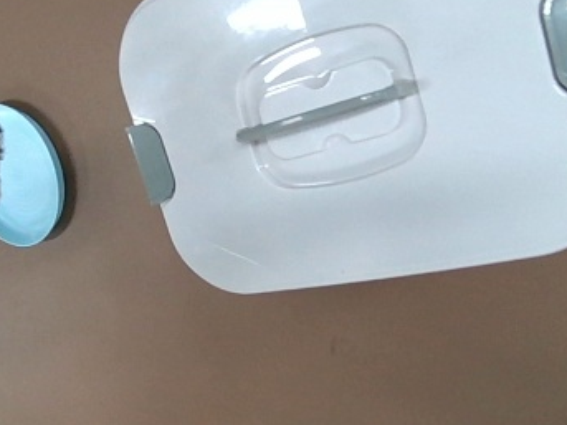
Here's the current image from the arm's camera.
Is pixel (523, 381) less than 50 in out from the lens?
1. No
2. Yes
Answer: 2.
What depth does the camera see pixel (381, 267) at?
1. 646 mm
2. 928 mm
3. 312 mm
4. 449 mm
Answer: 4.
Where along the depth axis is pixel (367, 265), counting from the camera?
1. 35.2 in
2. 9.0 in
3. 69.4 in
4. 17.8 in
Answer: 4.
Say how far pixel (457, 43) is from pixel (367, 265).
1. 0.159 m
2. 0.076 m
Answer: 1.
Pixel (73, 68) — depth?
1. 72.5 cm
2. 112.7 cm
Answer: 1.
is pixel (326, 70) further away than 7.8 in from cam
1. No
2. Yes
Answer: 2.
